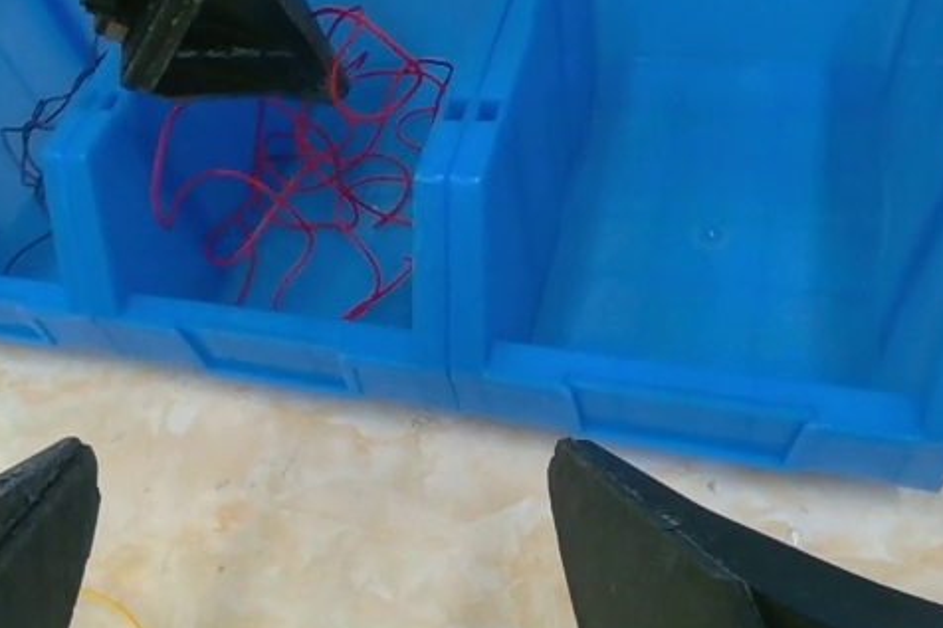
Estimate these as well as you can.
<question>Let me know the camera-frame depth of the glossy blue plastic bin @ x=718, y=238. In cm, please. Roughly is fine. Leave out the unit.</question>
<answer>36</answer>
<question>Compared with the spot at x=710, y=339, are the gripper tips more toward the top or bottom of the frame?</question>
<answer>bottom</answer>
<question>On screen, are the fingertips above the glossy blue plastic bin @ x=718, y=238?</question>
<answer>no</answer>
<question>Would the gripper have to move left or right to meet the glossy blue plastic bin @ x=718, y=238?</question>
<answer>right</answer>
